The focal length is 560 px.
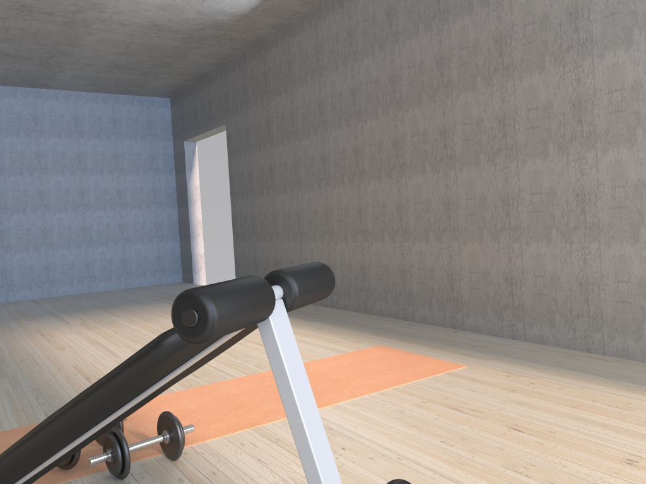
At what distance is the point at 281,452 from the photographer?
2027mm

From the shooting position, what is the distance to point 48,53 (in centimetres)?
597

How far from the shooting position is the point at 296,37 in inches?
212

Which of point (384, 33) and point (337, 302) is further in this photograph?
point (337, 302)

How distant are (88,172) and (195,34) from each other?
3.07 metres

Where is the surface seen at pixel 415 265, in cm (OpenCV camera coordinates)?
(70, 17, 425)

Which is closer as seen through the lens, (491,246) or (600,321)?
(600,321)

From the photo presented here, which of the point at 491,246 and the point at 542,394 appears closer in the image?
the point at 542,394

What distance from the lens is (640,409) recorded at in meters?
2.25

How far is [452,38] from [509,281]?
5.49 ft

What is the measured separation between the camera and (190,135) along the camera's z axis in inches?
307

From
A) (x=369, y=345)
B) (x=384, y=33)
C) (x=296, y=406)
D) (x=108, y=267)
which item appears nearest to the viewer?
(x=296, y=406)

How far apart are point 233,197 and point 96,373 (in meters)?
3.73

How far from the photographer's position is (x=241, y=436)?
2.20 meters

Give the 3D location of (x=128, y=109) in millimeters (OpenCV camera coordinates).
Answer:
(-2793, -1906, 8028)

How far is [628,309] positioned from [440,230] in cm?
139

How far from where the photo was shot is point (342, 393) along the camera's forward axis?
266 cm

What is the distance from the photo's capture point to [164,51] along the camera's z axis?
20.2 feet

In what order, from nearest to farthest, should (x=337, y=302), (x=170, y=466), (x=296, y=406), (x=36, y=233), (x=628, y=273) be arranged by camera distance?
(x=296, y=406), (x=170, y=466), (x=628, y=273), (x=337, y=302), (x=36, y=233)

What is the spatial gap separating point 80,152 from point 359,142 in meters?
4.71

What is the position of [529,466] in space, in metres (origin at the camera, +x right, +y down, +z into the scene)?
(0.67, 0.73, 1.81)

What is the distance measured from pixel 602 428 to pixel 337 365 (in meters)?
1.46

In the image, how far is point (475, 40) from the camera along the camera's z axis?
11.9 feet
